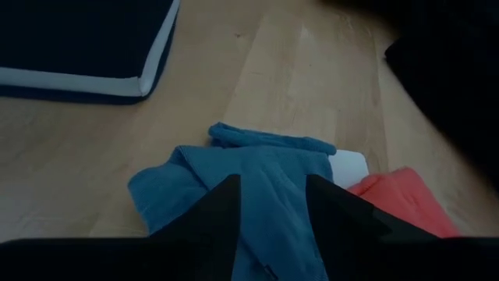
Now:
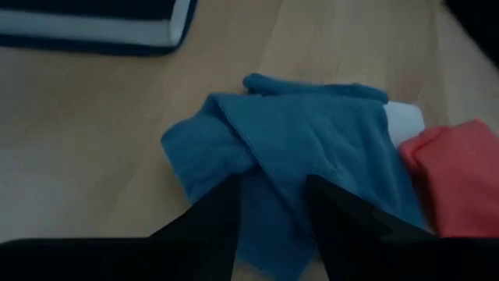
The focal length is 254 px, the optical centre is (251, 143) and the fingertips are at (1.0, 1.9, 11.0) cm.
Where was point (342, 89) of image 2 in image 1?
[294, 141]
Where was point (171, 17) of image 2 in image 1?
[141, 74]
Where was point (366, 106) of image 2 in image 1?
[312, 157]
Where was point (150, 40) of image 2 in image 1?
[122, 92]
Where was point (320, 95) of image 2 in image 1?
[273, 147]
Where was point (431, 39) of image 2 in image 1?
[374, 94]
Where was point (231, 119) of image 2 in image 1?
[194, 167]
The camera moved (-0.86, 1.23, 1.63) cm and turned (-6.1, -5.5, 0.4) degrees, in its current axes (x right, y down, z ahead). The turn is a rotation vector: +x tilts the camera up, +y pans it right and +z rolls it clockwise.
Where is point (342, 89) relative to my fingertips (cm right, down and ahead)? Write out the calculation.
Same point in image 1: (294, 141)
Lens distortion: small
Corrected for the turn = (294, 141) rotated by (6.1, 5.5, -0.4) degrees = (320, 113)
Disparity in y = 113 - 89 = 24 px
Pixels from centre = 113 - 143 = -30 px
Depth = (focal length * move down - pixels from centre * move ahead) / disparity = (254 * 1.23 - (-30) * 1.63) / 24 = (312.42 - (-48.9)) / 24 = 361.32 / 24 = 15.1 cm
Right of the camera = (x - centre x) * depth / focal length = (342 - 251) * 15.1 / 254 = 5.4 cm
Down from the camera = (y - centre y) * depth / focal length = (89 - 143) * 15.1 / 254 = -3.2 cm
From the fingertips = (right, down, depth) - fingertips = (5.4, -3.2, 15.1) - (1.0, 1.9, 11.0) = (4.4, -5.1, 4.1) cm
Between the fingers? no
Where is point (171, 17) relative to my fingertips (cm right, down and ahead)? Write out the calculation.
Same point in image 1: (141, 74)
Lens distortion: small
Corrected for the turn = (141, 74) rotated by (6.1, 5.5, -0.4) degrees = (165, 48)
Disparity in y = 48 - 17 = 31 px
Pixels from centre = 48 - 143 = -95 px
Depth = (focal length * move down - pixels from centre * move ahead) / disparity = (254 * 1.23 - (-95) * 1.63) / 31 = (312.42 - (-154.85)) / 31 = 467.27 / 31 = 15.1 cm
Right of the camera = (x - centre x) * depth / focal length = (171 - 251) * 15.1 / 254 = -4.8 cm
Down from the camera = (y - centre y) * depth / focal length = (17 - 143) * 15.1 / 254 = -7.5 cm
From the fingertips = (right, down, depth) - fingertips = (-4.8, -7.5, 15.1) - (1.0, 1.9, 11.0) = (-5.8, -9.4, 4.1) cm
Between the fingers? no
